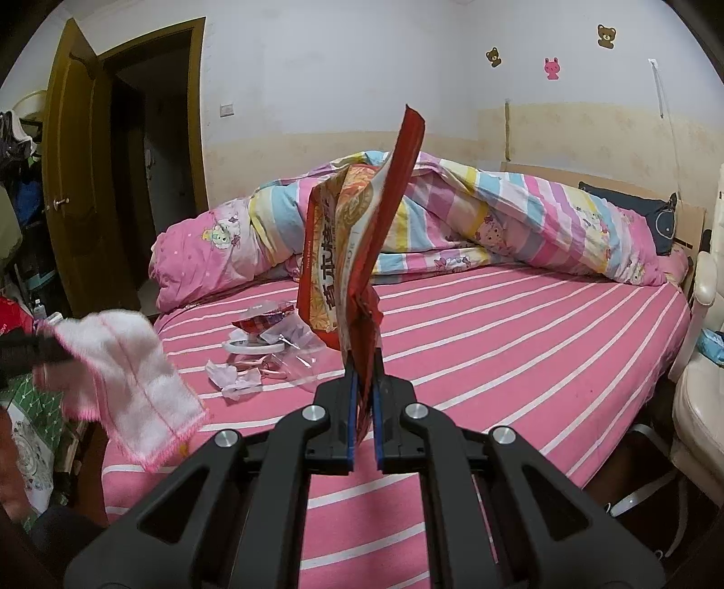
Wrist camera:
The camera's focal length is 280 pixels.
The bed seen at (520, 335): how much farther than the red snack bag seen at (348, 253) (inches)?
14.2

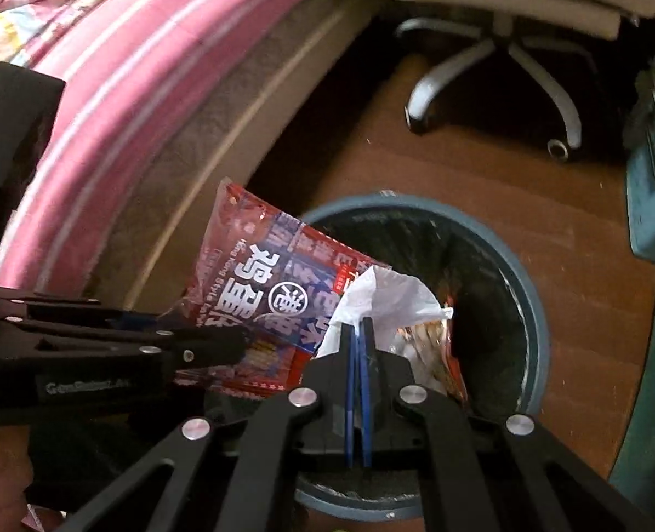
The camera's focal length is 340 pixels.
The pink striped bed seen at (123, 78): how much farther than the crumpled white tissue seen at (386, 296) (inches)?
6.1

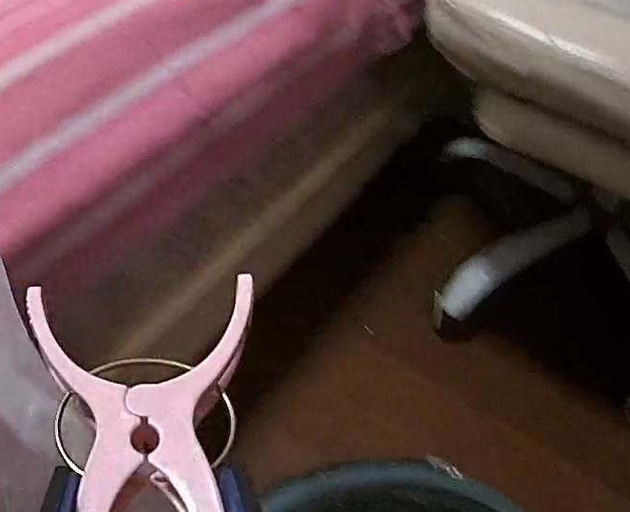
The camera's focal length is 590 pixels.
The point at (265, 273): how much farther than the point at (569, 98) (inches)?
6.0

